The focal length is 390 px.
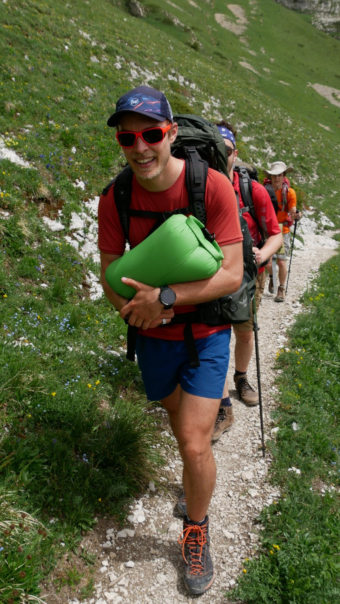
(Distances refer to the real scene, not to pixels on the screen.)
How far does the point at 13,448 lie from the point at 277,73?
8237 centimetres

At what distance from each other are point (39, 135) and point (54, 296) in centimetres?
591

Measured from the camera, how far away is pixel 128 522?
12.3ft

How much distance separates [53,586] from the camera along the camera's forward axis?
2.92m

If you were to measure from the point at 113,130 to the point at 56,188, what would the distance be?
17.8 feet

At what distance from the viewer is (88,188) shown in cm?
962

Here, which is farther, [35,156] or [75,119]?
[75,119]

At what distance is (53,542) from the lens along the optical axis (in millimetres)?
3121

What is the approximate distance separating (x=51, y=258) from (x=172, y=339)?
445 centimetres

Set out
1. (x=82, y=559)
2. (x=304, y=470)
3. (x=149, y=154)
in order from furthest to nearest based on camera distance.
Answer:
(x=304, y=470), (x=82, y=559), (x=149, y=154)

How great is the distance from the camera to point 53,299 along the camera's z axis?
617 cm

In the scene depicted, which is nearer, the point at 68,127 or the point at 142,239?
the point at 142,239

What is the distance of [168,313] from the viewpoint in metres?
2.83

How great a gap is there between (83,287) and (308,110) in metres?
66.0

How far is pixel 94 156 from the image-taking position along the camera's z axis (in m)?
11.0

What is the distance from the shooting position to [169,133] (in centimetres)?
288

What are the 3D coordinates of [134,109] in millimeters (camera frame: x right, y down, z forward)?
(-235, -1286, 2598)

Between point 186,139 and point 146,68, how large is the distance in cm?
2460

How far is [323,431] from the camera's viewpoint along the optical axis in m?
4.83

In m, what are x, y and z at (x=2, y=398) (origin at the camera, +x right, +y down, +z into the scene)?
(-1.62, 0.93, 3.74)

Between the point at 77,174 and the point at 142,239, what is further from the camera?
the point at 77,174

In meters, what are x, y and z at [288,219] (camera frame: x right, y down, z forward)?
(3.11, -2.18, 10.22)

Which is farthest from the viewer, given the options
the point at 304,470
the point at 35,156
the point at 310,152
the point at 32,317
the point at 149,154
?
the point at 310,152
